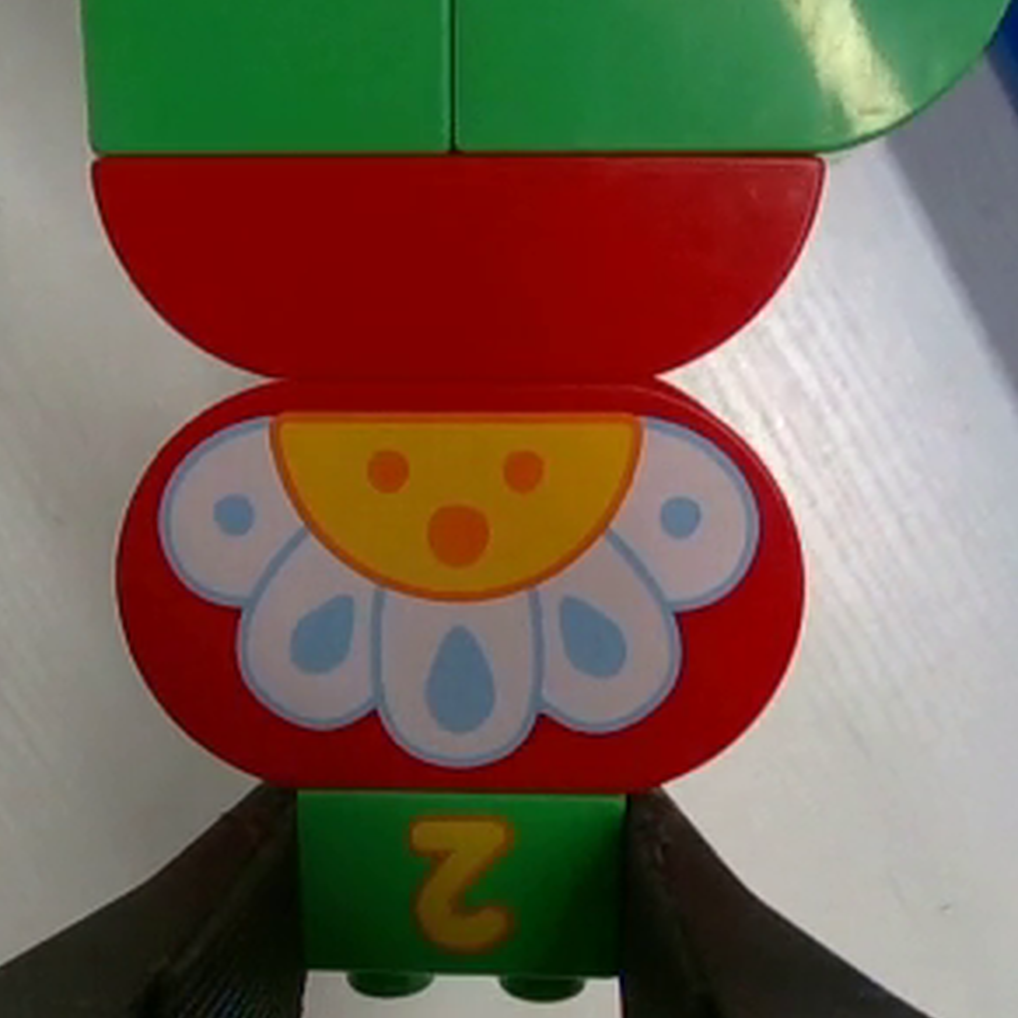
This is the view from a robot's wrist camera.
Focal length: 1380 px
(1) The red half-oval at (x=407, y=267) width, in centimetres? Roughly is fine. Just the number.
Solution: 2
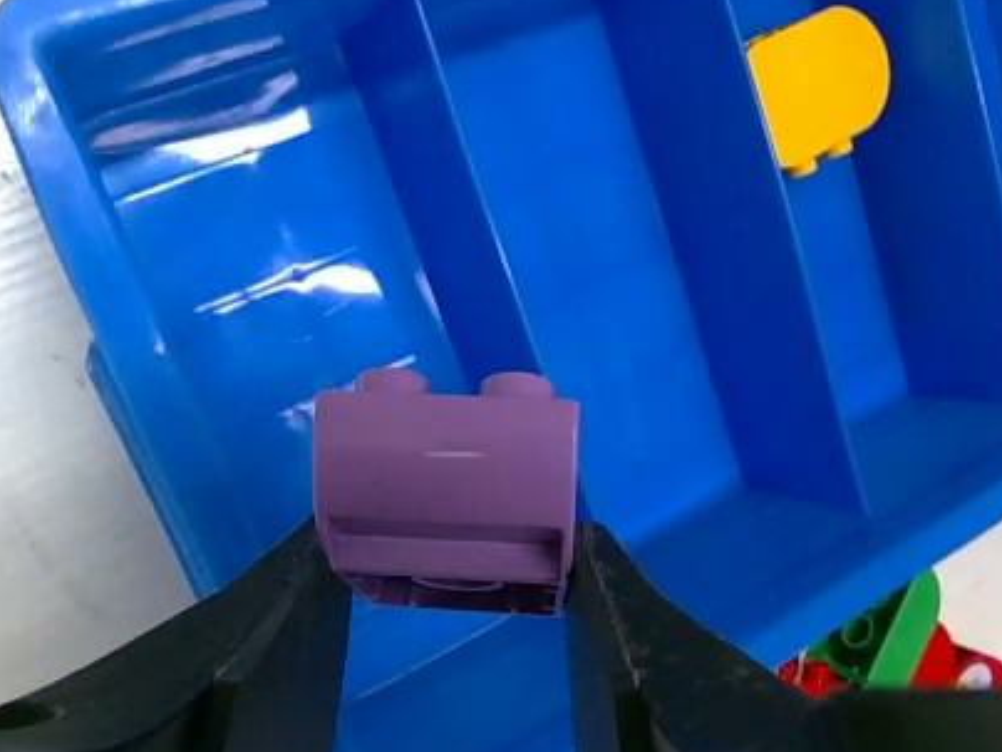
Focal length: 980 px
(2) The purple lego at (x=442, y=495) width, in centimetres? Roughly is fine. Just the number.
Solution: 3
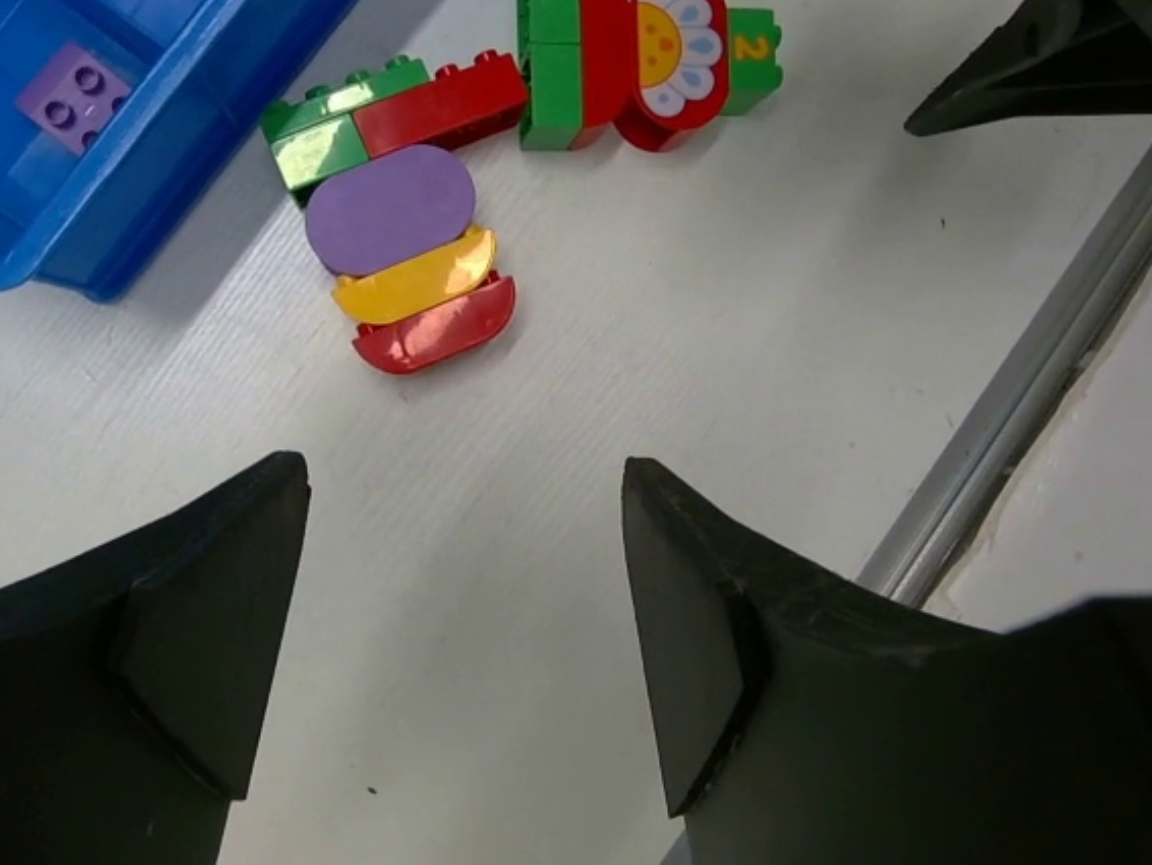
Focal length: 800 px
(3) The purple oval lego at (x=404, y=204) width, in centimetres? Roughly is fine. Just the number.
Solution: 4
